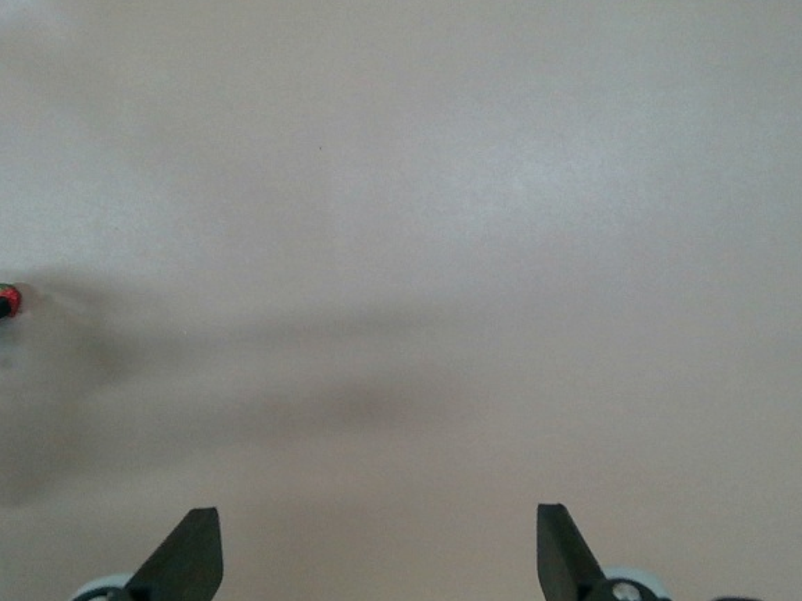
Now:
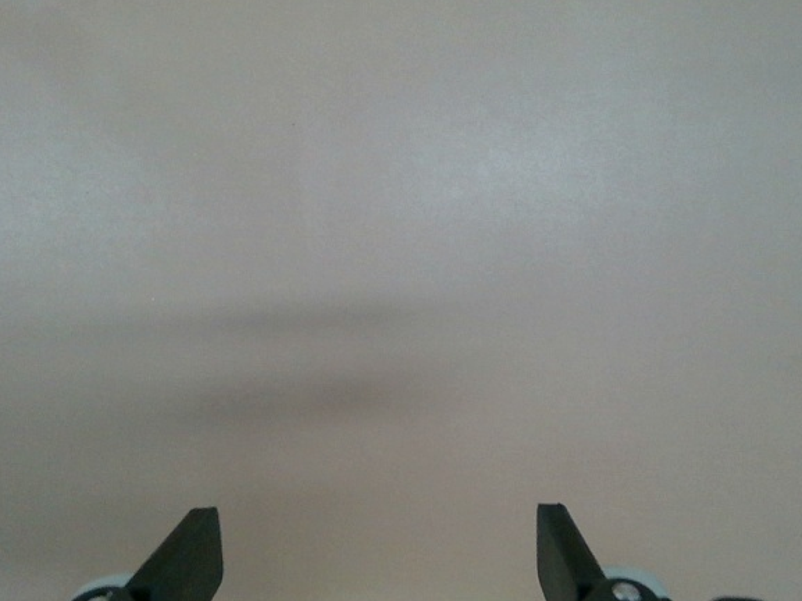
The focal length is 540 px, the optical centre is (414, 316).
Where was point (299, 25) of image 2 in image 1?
[322, 48]
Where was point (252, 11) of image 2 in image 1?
[274, 37]
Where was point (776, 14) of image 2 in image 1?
out of view
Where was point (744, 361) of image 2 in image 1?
out of view
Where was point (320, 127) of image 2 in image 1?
[347, 149]
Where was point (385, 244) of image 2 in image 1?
[419, 265]
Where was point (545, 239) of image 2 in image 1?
[586, 253]
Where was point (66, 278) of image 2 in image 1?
[98, 315]
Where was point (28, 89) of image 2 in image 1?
[56, 129]
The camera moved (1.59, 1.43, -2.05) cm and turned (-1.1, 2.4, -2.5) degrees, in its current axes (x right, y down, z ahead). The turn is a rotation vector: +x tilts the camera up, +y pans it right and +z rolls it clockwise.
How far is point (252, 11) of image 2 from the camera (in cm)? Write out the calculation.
In image 1: (274, 37)
Lens distortion: small
Without the rotation = (274, 37) rotated by (1.1, -2.4, 2.5) degrees = (261, 14)
Disparity in x = 261 − 252 = 9 px, too small to triangulate
Depth by eye ≈ 56.6 cm
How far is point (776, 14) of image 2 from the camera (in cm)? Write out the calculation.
In image 1: out of view, so can't triangulate
Depth by eye ≈ 55.2 cm
